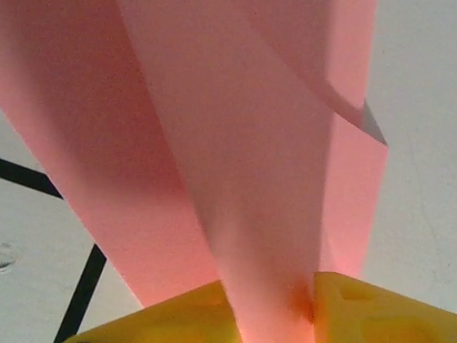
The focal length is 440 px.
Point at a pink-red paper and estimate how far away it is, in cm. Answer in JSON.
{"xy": [166, 20], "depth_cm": 10.2}
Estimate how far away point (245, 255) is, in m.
0.095
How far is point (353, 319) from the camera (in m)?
0.070
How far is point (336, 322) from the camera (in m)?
0.069
